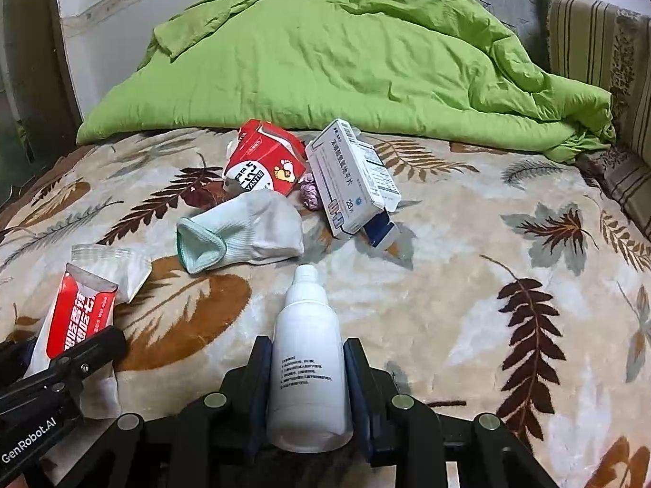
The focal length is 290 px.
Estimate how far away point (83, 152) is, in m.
0.508
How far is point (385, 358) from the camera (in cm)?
15.3
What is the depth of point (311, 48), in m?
0.451
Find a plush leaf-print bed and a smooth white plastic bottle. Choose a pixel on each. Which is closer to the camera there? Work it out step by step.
Plush leaf-print bed: pixel (477, 284), depth: about 19.0 cm
Smooth white plastic bottle: pixel (308, 369), depth: about 9.2 cm
Comparison: 9.2 < 19.0
Closer: smooth white plastic bottle
